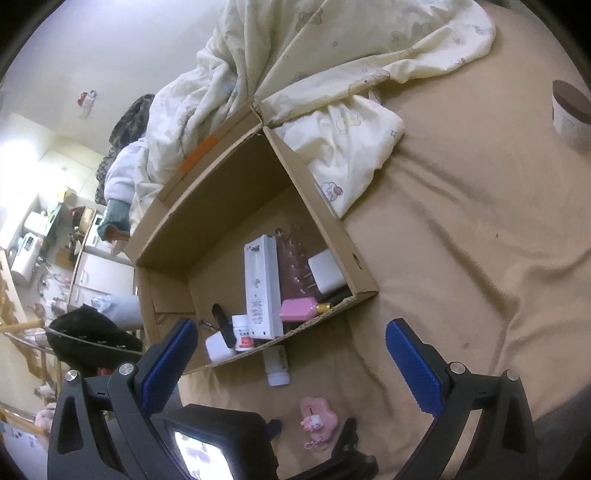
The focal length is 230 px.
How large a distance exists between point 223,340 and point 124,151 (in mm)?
721

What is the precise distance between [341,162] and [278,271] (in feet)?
0.51

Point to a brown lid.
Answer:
[571, 111]

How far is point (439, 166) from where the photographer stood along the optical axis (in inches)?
7.66

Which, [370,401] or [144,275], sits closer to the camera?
[370,401]

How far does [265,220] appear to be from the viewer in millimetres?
306

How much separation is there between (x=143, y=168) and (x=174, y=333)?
0.51 m

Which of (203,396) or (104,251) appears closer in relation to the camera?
(203,396)

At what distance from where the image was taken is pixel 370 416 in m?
0.17

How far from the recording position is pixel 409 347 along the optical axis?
81 millimetres

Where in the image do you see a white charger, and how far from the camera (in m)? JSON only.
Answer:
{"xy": [327, 271], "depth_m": 0.225}

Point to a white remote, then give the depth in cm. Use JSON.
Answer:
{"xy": [260, 292], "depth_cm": 25.6}

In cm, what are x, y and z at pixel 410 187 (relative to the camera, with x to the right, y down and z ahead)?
(12.5, -7.4, 21.4)

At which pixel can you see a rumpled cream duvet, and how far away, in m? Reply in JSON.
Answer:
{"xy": [332, 74], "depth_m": 0.280}

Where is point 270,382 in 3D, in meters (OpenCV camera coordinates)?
(-0.027, 0.143, 0.229)

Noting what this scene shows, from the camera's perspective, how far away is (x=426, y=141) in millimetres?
207

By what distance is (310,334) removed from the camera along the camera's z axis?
0.781 ft

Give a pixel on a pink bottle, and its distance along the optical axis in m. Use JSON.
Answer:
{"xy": [297, 310], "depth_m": 0.226}

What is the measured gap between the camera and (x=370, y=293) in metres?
0.18

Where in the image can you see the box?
[332, 229]

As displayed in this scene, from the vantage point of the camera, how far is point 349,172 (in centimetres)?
24.2

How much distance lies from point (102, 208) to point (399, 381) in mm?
3457

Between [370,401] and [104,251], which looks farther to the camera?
[104,251]
